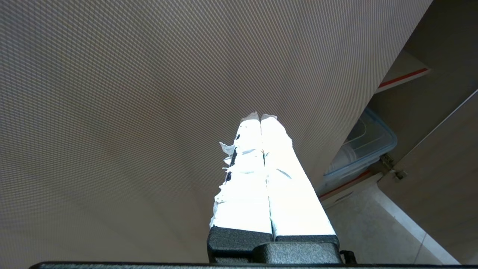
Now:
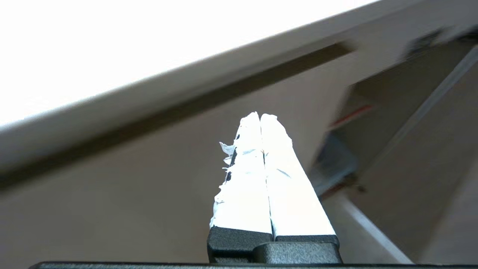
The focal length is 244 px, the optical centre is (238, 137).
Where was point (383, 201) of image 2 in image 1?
[424, 190]
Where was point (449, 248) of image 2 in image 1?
out of view
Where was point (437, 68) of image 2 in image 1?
out of view
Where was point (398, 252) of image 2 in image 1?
[435, 252]
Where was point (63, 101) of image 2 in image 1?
out of view
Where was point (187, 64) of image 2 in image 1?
out of view
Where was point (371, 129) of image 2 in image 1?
[420, 100]
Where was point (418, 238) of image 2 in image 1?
[466, 235]
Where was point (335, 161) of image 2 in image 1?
[372, 139]
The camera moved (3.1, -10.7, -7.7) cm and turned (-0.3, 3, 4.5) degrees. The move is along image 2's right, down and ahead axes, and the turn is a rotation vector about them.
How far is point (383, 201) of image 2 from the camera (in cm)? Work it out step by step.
Match in image 1: (424, 190)
Lens distortion: small
Corrected for the turn = (424, 190) rotated by (0.3, -3, -4.5) degrees = (408, 173)
Shift in y = 173 - 201 = -28 px
Pixels from centre = 173 - 137 = 36 px
Depth = (focal length * move down - pixels from centre * move ahead) / shift = (244 * (-10.7) - 36 * (-7.7)) / (-28) = (-2610.8 - (-277.2)) / (-28) = -2333.6 / (-28) = 83.3 cm
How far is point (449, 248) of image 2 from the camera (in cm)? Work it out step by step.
Match in image 1: out of view, so can't triangulate
Estimated depth: about 69.8 cm
